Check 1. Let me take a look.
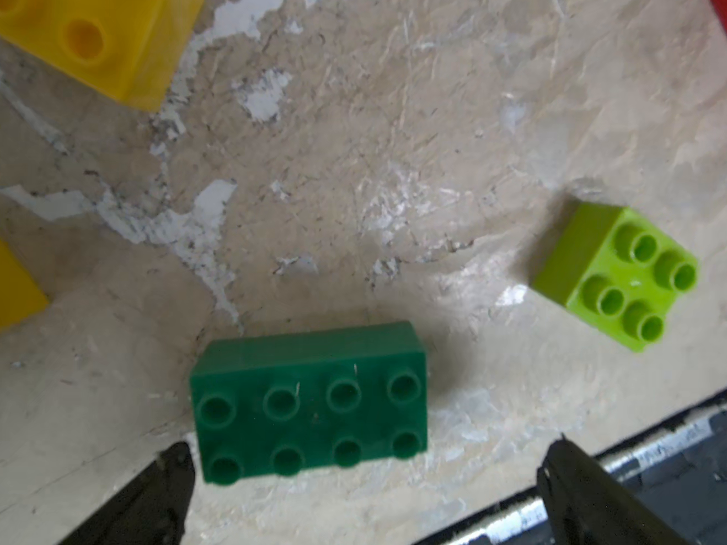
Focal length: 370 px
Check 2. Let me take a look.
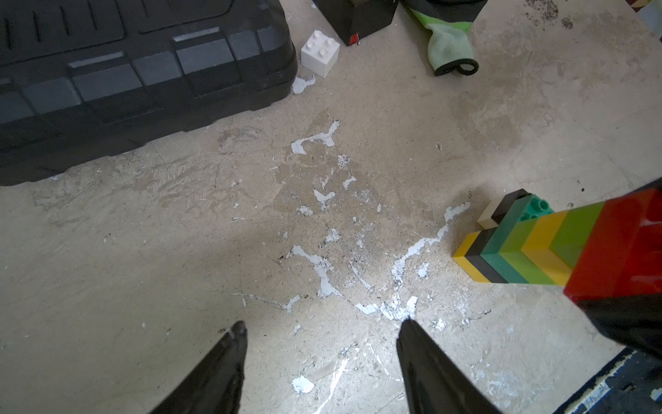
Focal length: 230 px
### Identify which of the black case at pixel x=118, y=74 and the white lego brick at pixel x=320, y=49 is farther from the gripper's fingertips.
white lego brick

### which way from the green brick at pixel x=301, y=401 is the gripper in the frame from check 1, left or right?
right

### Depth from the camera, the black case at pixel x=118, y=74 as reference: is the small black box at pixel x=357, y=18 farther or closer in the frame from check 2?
farther

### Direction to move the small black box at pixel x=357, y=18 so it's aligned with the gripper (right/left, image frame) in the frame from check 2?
left

